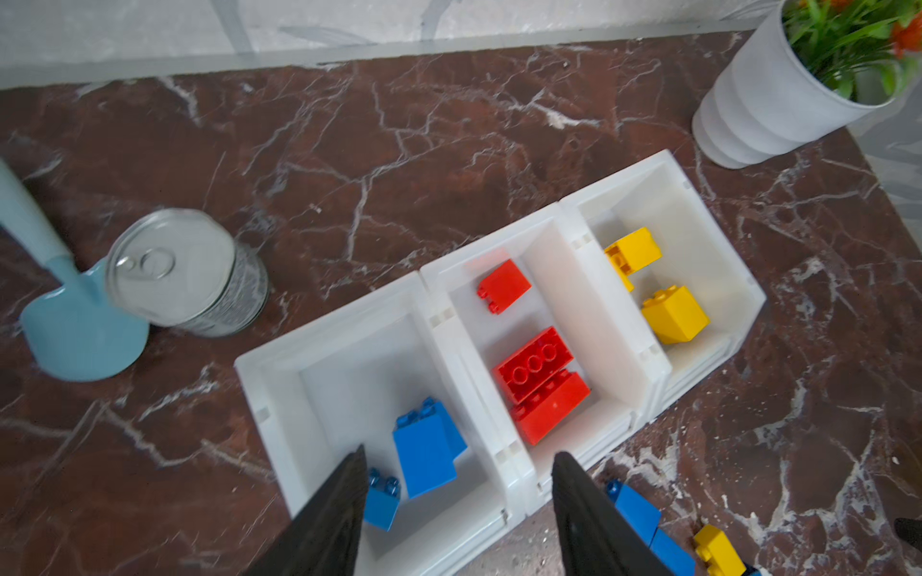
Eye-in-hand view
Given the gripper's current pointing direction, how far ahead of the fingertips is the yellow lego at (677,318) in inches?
Looks like 7.3 in.
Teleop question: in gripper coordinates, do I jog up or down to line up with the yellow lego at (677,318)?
It's down.
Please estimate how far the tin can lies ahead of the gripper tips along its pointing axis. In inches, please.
About 5.4 in along the axis.
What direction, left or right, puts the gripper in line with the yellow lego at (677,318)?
Right, as far as I can tell.
